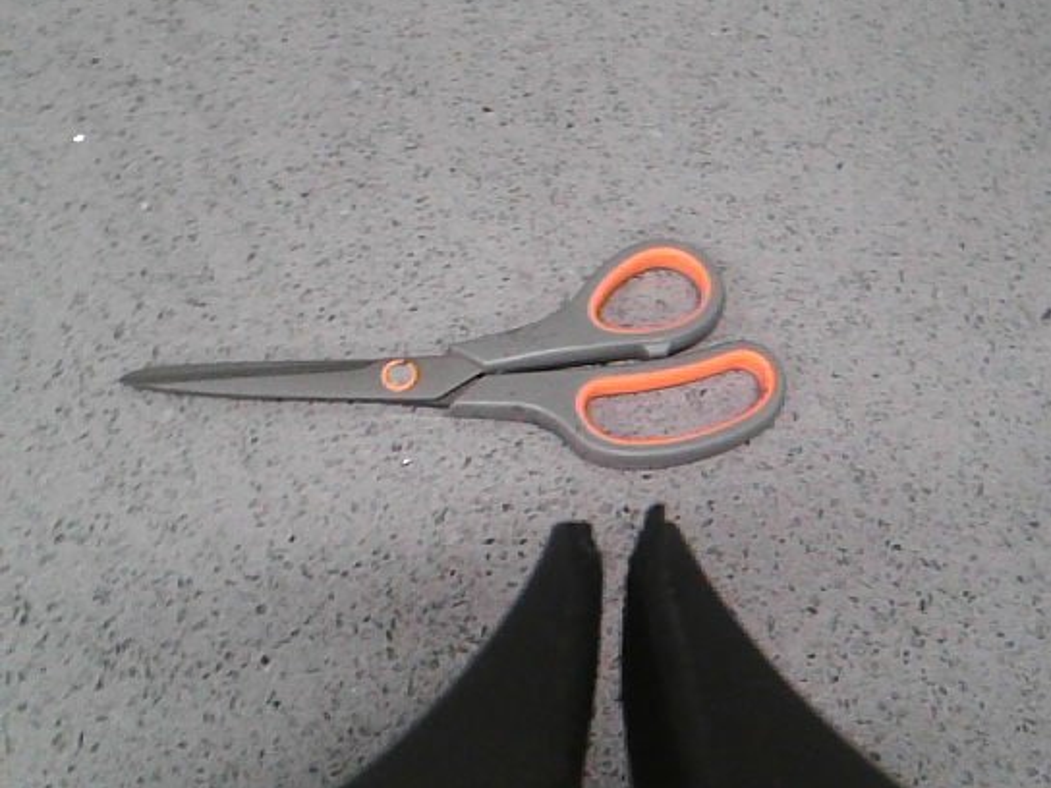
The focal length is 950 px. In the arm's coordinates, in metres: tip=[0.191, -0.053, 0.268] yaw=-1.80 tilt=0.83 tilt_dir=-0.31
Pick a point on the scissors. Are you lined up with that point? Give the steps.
Scissors: at (538, 373)
Where the gripper would land if lowered straight down: (544, 707)
Gap right in the picture ~ -0.008 m
Gap up in the picture ~ 0.095 m
Picture right, in the arm's axes = (cos(yaw), sin(yaw)) = (cos(-1.80), sin(-1.80)) = (-0.227, -0.974)
Picture up, in the arm's axes = (-sin(yaw), cos(yaw)) = (0.974, -0.227)
Move = gap right * picture right + gap up * picture up = -0.008 * (-0.227, -0.974) + 0.095 * (0.974, -0.227) = (0.094, -0.014) m
New position = tip + move = (0.191, -0.053) + (0.094, -0.014) = (0.285, -0.067) m
Distance to move = sqrt(0.094**2 + (-0.014)**2) = 0.095 m
Lined up (within 0.02 m)? 0.095 >= 0.02, so no
